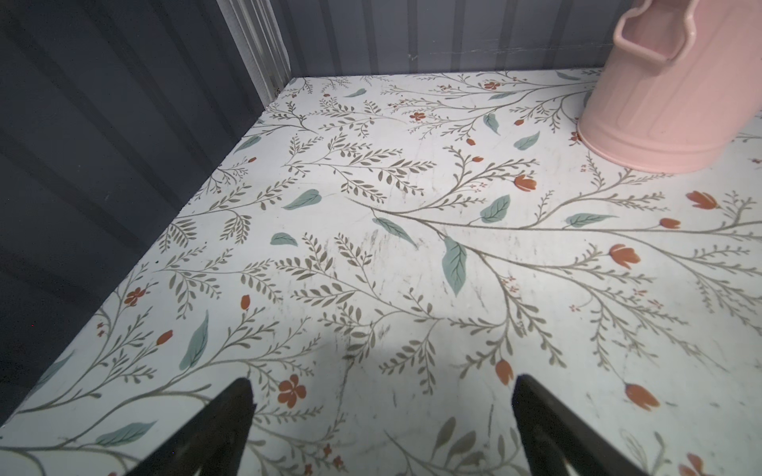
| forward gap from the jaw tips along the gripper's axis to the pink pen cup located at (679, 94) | 4.5 inches |
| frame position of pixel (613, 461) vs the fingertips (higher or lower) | lower |
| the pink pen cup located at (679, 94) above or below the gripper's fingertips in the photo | above |
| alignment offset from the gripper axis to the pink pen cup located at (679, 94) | 6.9 inches right and 3.5 inches up |
